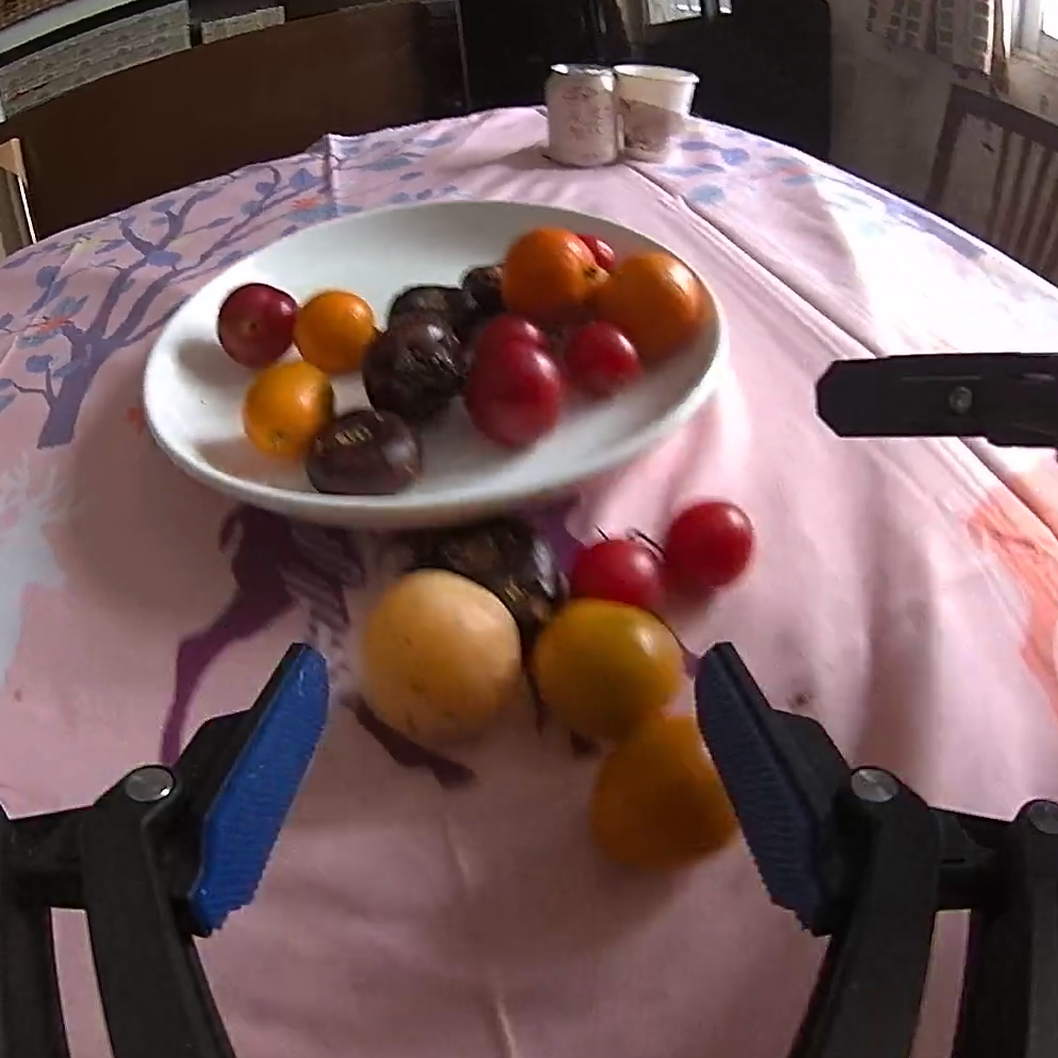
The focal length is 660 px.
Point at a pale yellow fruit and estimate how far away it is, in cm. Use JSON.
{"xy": [441, 655], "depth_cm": 15.4}
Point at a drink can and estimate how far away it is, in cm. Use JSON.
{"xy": [581, 114], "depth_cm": 49.3}
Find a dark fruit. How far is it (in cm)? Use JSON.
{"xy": [510, 574], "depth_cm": 18.8}
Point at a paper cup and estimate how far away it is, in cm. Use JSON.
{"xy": [653, 108], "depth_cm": 49.6}
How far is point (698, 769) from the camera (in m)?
0.130
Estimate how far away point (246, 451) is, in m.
0.248
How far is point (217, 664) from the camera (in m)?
0.191
